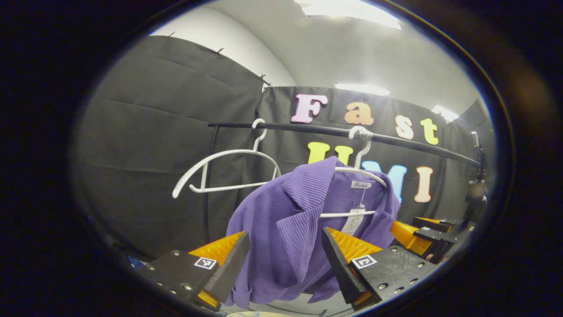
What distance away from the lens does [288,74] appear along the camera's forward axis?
7.205 ft

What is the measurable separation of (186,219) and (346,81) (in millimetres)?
3414

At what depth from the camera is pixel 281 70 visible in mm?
1971

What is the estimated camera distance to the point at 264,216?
0.655 ft

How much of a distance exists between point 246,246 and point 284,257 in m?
0.121

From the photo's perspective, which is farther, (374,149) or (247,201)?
(374,149)

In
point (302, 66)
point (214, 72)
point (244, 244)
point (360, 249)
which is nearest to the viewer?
point (360, 249)

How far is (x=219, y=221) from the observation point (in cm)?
100.4

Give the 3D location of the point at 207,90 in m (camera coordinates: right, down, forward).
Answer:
(-0.555, -0.595, 0.825)

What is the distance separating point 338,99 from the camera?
102.9 centimetres

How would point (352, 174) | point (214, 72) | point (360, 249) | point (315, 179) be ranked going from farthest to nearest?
point (214, 72), point (352, 174), point (315, 179), point (360, 249)

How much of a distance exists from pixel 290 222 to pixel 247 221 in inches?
2.65

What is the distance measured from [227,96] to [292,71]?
2047mm

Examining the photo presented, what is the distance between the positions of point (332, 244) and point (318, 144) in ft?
3.170

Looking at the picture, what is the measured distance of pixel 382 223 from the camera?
0.238 metres

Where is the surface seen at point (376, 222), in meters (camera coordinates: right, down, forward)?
(0.229, 0.168, 0.250)

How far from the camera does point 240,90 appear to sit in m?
1.078

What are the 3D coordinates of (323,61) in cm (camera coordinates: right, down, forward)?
(74.2, -197.6, 180.3)

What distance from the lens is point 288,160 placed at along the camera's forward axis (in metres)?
1.081

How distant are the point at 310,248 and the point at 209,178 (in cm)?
46.1

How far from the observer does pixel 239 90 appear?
3.523 ft

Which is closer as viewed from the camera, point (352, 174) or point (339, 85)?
point (352, 174)
